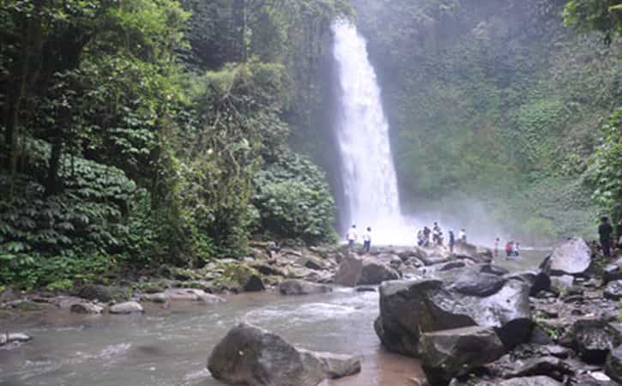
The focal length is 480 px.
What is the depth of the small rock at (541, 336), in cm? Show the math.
Opposite edges: (529, 341), (552, 341)
Real size ≈ 27.2 cm
Size in the image = 552 - 529 = 23 px
Depth = focal length · real size / size in the image = 480 · 27.2 / 23 = 567.7 cm
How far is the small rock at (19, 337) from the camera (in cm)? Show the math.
Opposite edges: (7, 337), (31, 336)
Real size ≈ 30.8 cm
Size in the image = √((31 - 7)² + (337 - 336)²) = 24 px
Depth = focal length · real size / size in the image = 480 · 30.8 / 24 = 616.0 cm
